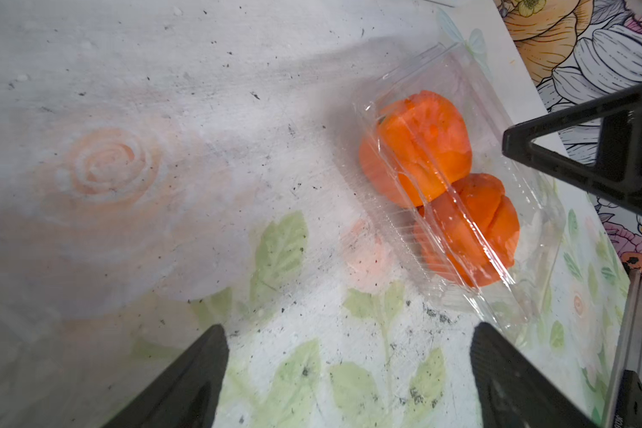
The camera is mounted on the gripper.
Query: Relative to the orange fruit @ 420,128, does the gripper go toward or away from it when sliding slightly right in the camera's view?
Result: toward
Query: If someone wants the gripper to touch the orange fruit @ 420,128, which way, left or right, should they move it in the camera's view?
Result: right
